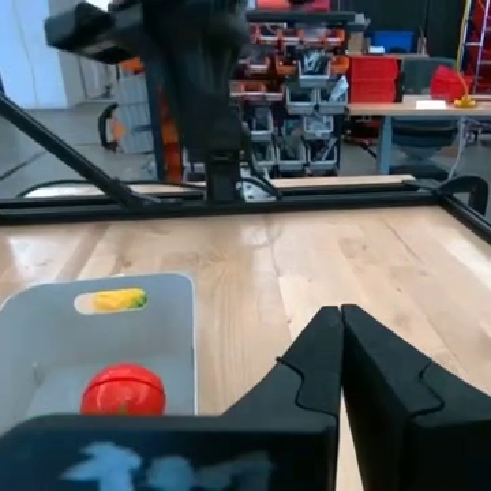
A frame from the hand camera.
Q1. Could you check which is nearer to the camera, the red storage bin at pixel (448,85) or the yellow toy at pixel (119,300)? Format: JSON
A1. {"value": "yellow toy"}

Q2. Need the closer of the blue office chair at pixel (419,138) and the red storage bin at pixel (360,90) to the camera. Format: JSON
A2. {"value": "red storage bin"}

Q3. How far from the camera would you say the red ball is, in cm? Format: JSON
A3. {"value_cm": 28.4}

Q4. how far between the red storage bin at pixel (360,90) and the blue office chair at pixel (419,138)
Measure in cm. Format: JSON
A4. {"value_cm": 63.4}

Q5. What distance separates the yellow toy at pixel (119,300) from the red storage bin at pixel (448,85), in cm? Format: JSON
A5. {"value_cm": 251.5}

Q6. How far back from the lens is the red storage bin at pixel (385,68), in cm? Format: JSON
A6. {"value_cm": 234.2}

